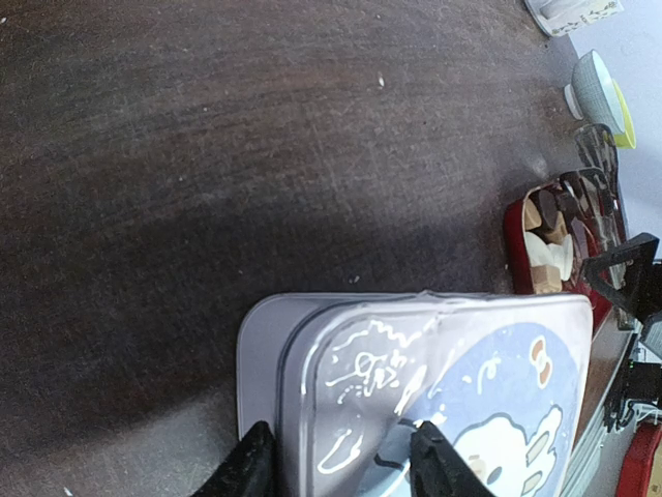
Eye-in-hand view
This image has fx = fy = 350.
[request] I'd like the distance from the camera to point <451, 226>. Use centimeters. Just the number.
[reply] 20.0
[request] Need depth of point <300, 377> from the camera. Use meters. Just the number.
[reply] 0.080
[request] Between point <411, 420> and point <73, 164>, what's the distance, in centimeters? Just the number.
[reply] 14.6
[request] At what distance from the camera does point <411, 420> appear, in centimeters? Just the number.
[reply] 9.3
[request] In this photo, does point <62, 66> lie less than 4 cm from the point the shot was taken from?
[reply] no
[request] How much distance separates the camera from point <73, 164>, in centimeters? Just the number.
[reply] 10.1
